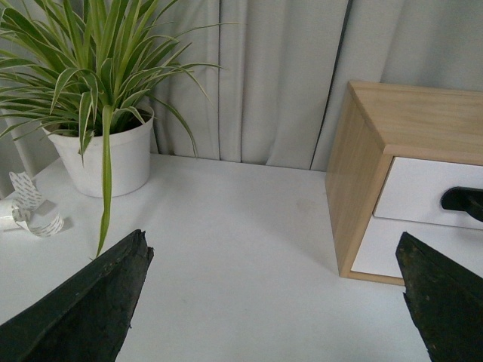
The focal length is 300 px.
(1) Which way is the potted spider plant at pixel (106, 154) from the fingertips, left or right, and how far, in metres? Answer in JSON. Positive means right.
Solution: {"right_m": -0.184}
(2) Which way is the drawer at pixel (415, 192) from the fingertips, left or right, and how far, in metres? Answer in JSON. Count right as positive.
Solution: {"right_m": 0.177}
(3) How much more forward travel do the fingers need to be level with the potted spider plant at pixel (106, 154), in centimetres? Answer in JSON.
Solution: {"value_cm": 27.7}
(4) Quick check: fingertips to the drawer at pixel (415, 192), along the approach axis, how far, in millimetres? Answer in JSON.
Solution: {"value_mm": 195}
